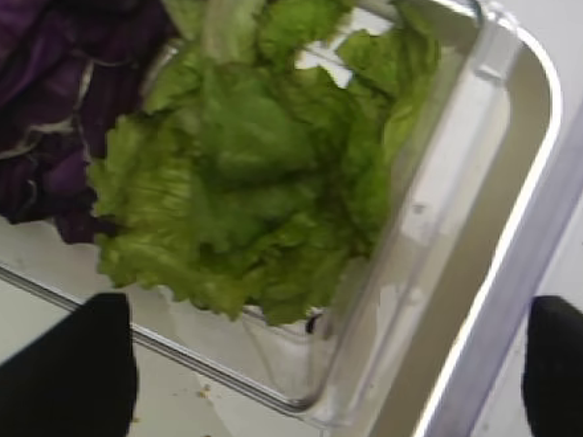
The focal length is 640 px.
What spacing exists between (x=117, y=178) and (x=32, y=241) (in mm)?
52

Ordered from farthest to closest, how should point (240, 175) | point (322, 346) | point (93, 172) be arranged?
1. point (322, 346)
2. point (93, 172)
3. point (240, 175)

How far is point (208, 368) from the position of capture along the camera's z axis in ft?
0.809

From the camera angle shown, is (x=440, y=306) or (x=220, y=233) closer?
(x=220, y=233)

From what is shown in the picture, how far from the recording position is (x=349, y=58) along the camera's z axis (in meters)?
0.226

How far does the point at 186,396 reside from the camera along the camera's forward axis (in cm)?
24.8

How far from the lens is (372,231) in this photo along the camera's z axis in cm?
19.6

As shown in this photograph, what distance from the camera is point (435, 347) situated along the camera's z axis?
0.740 feet

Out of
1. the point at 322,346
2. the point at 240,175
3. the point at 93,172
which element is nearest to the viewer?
the point at 240,175

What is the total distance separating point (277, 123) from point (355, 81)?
1.71 inches

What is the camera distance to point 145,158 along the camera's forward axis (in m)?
0.222

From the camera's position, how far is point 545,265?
0.233 meters

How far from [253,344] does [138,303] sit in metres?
0.045

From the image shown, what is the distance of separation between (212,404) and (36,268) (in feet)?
0.270

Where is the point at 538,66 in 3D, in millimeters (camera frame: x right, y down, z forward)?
(81, -50, 206)

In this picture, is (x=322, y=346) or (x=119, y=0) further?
(x=322, y=346)

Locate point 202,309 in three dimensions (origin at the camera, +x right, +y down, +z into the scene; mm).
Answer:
(-30, 31, 225)

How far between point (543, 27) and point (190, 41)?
12.6cm

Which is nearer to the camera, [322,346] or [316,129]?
[316,129]

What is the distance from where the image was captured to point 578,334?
3.89 inches

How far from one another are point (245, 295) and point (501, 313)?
0.095 metres

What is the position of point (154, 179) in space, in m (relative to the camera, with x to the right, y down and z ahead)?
(-0.047, -0.014, 0.228)

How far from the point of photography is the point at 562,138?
0.229 meters
